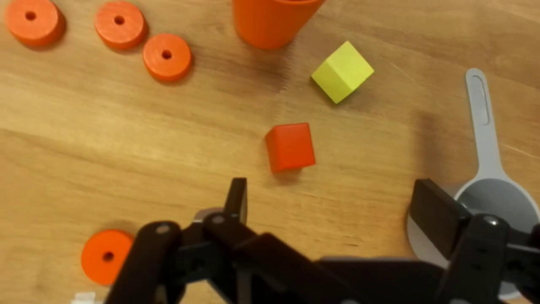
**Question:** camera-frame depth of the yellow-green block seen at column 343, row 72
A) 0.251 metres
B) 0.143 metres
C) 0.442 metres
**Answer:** A

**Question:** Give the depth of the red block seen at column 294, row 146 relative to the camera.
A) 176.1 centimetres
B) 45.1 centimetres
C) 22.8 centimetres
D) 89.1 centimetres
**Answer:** C

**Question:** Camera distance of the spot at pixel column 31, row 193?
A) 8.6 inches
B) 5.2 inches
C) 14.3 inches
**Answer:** A

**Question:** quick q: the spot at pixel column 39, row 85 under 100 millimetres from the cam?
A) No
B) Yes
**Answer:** A

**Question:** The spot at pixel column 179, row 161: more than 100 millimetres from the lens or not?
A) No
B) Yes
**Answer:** B

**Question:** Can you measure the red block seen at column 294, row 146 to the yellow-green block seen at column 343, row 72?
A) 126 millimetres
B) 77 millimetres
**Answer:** B

